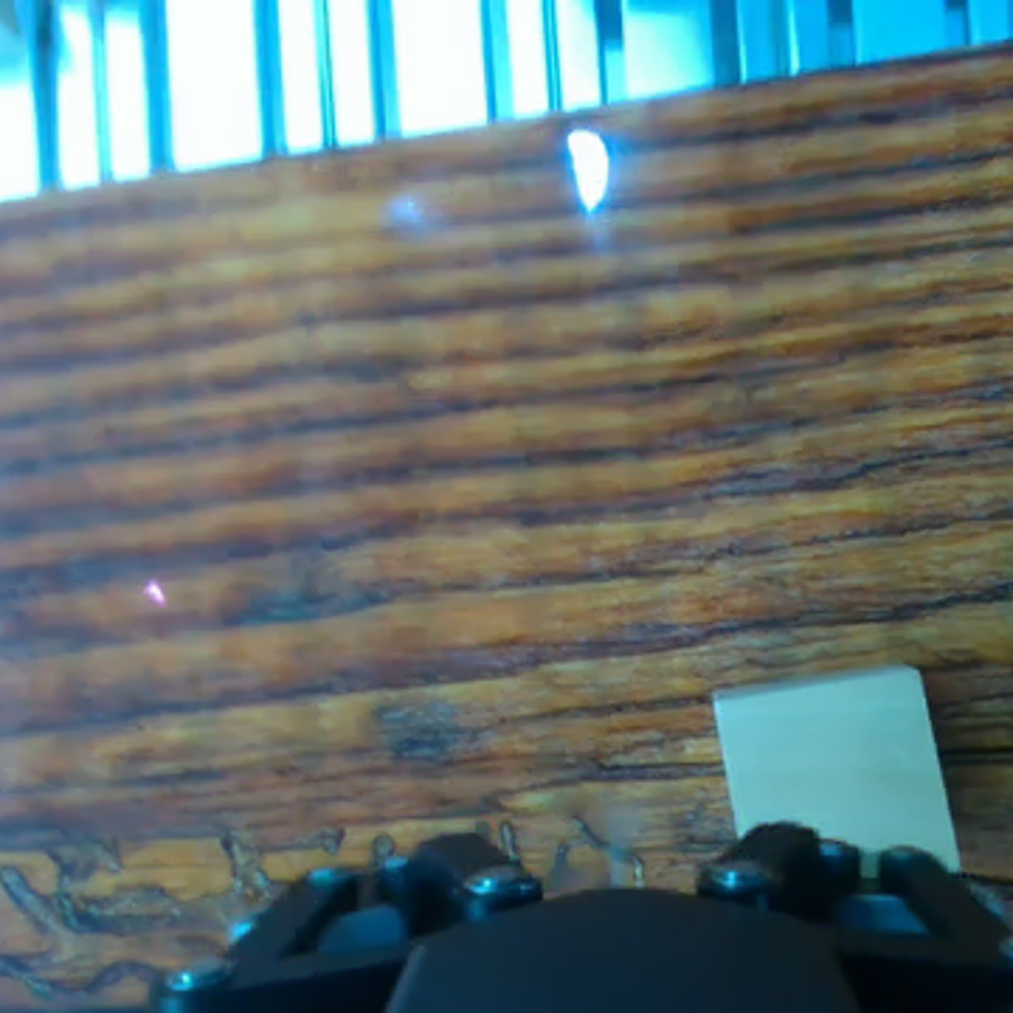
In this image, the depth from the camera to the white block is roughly 366 millimetres.
